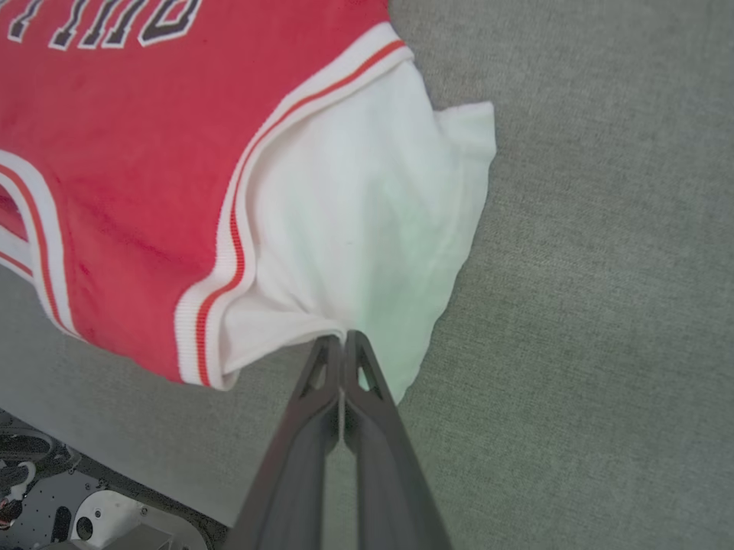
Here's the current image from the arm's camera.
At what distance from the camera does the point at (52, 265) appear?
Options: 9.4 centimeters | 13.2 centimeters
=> 13.2 centimeters
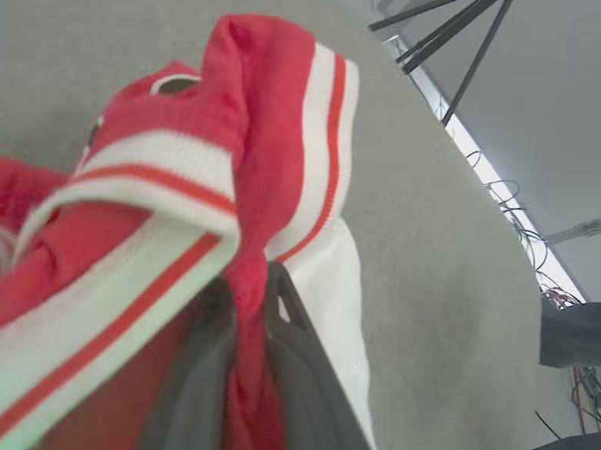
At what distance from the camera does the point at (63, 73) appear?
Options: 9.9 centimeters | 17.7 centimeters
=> 17.7 centimeters
